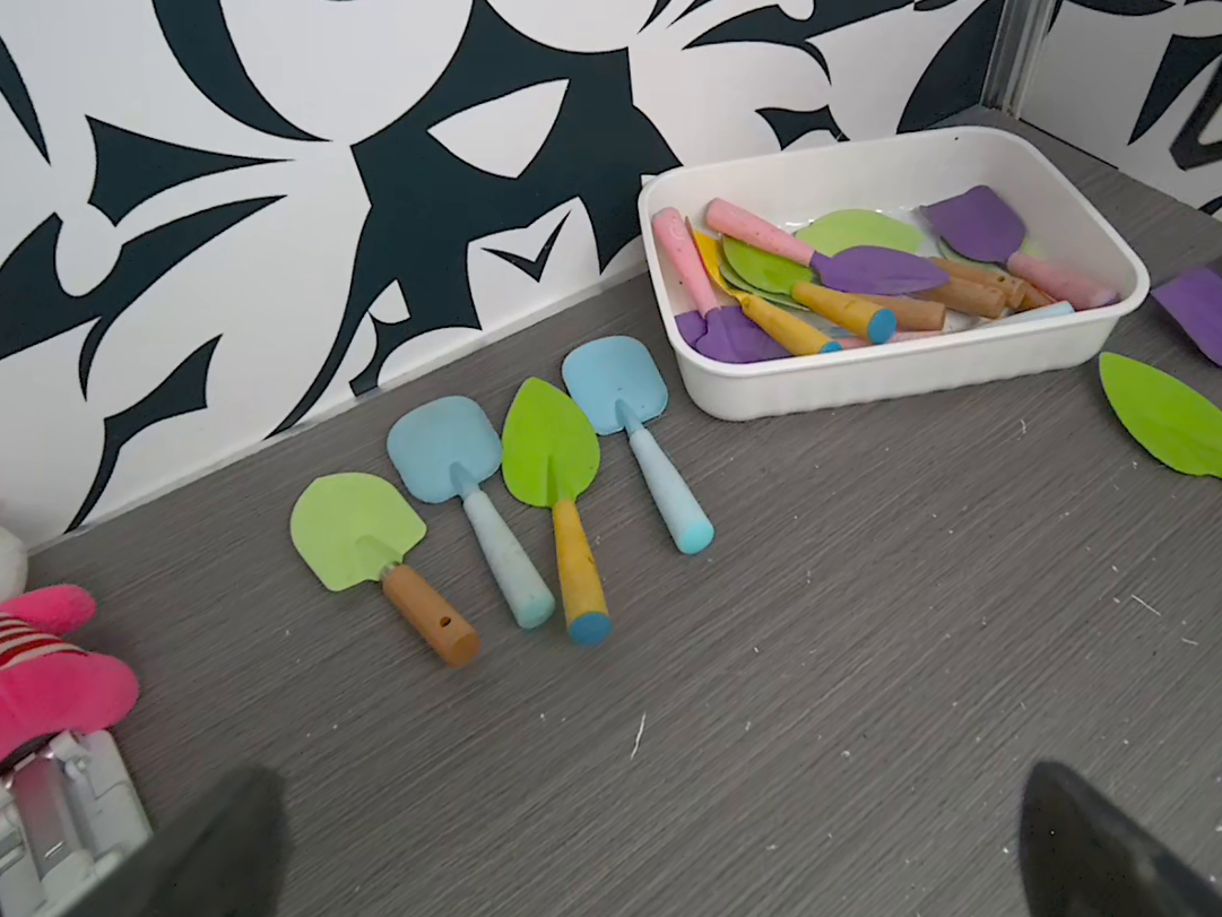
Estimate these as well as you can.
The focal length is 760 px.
Query: how wide would u say the white storage box is
[inches] Leave out the unit.
Result: 14.0
